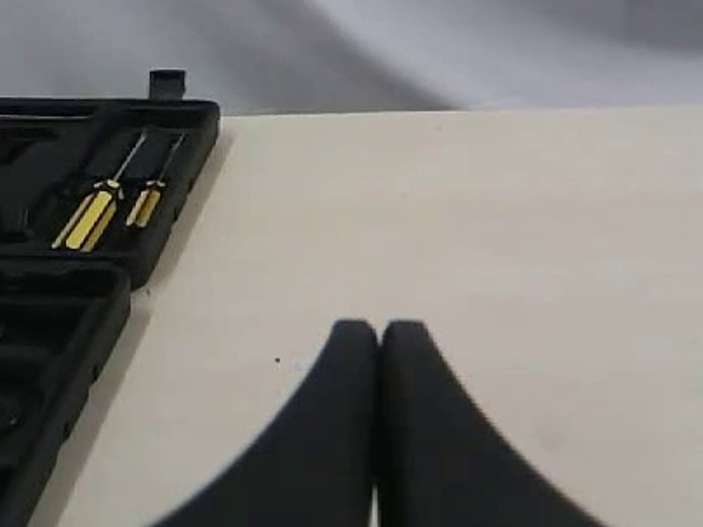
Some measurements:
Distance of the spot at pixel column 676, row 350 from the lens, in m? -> It's 0.441 metres away.
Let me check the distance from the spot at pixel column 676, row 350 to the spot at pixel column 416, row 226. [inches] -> Around 6.8 inches.
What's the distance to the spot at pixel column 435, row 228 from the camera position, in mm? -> It's roughly 543 millimetres from the lens.
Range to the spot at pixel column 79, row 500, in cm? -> Looks like 37.3 centimetres.
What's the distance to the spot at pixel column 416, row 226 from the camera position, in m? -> The depth is 0.546 metres.
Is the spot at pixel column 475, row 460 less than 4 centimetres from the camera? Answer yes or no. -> No
